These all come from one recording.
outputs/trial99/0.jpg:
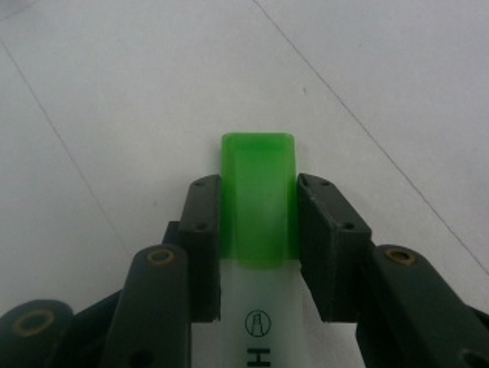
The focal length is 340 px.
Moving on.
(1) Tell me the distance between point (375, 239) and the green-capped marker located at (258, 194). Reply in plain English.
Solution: Estimated: 2.0 inches.
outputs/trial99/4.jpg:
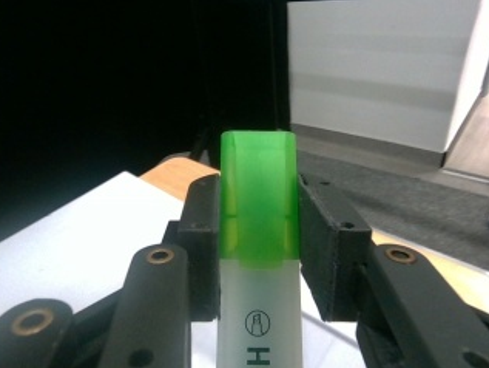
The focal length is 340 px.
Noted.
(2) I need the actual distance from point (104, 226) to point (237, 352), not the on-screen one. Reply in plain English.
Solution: About 14.3 inches.
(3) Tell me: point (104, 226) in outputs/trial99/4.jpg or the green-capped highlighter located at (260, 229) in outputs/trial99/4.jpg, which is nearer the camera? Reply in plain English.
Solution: the green-capped highlighter located at (260, 229) in outputs/trial99/4.jpg
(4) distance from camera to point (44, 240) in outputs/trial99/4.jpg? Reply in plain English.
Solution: I'd estimate 15.5 inches.
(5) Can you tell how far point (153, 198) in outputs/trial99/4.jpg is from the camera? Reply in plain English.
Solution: Close to 17.5 inches.
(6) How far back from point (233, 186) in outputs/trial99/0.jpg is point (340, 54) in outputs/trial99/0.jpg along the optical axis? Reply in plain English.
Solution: Looks like 1.7 inches.
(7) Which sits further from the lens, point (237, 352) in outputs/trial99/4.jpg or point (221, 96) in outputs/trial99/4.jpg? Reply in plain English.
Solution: Farther: point (221, 96) in outputs/trial99/4.jpg
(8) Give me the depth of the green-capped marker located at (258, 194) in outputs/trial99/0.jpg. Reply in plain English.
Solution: 3.5 inches from the camera.
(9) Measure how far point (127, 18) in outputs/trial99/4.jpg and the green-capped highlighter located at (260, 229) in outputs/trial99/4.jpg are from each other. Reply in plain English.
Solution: Around 36.7 inches, point to point.
